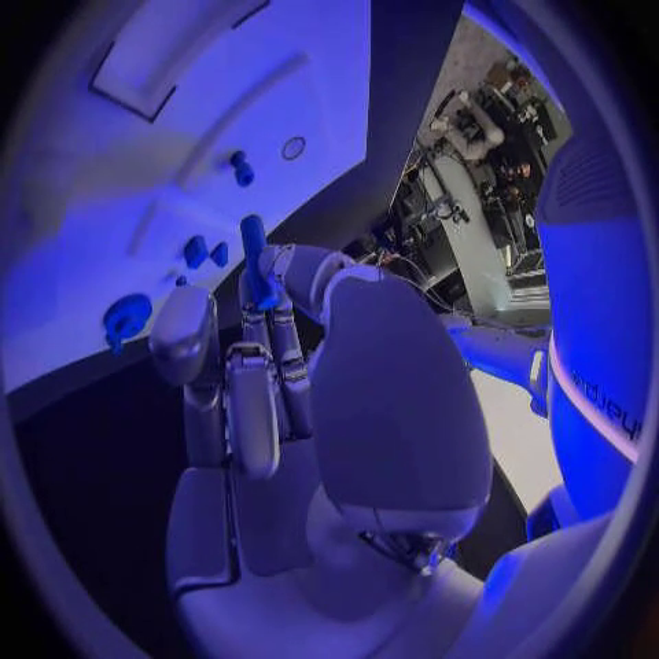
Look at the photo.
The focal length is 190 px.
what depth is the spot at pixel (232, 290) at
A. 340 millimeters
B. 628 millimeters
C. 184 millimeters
A
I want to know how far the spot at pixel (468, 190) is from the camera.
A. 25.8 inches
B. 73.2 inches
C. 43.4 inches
B
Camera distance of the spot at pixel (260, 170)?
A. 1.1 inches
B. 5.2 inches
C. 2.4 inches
B
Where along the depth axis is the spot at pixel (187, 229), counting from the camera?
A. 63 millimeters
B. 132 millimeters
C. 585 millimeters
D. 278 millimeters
B
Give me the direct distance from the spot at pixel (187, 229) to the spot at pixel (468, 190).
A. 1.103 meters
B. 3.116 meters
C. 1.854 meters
B
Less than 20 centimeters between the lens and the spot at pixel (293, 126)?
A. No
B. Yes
B
